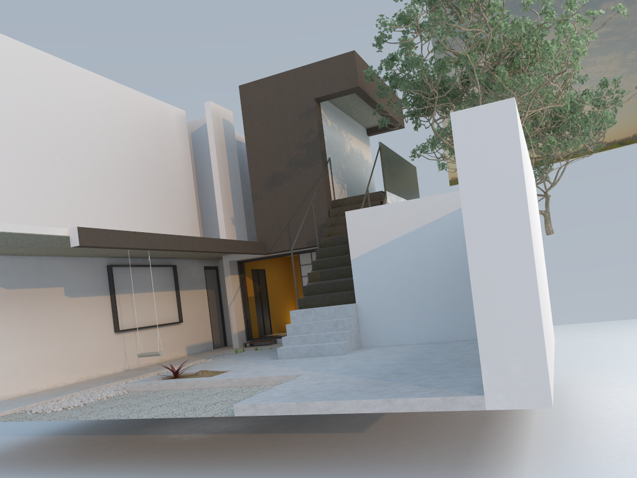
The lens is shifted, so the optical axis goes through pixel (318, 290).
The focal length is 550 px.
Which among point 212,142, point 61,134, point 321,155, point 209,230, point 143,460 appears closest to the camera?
point 143,460

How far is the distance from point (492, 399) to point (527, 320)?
67cm

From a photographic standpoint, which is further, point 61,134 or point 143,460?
point 61,134

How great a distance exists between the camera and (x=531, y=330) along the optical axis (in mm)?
4157

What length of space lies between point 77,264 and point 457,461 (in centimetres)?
754

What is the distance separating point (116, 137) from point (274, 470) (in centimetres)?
820

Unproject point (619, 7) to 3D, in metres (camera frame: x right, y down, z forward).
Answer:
(4.86, -4.58, 8.88)

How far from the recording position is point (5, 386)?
8.26 meters

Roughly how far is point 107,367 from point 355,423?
211 inches

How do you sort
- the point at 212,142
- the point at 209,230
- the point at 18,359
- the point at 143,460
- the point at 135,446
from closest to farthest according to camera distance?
the point at 143,460 < the point at 135,446 < the point at 18,359 < the point at 212,142 < the point at 209,230

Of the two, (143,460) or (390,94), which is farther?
(390,94)

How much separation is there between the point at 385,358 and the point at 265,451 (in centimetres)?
202

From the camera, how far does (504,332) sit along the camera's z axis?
4.24 m

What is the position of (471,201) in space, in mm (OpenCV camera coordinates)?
(1199, -700, 4293)

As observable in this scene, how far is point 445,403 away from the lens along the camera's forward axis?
444cm

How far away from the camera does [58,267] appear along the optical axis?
370 inches

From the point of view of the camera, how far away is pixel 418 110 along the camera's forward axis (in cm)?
1031

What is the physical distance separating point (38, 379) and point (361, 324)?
525 centimetres

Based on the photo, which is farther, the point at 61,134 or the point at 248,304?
the point at 248,304

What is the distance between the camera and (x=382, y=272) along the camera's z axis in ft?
28.8

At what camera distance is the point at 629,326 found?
44.9ft

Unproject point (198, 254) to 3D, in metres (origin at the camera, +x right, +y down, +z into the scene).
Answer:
(-2.59, -0.79, 11.86)

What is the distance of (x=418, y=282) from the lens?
855 cm
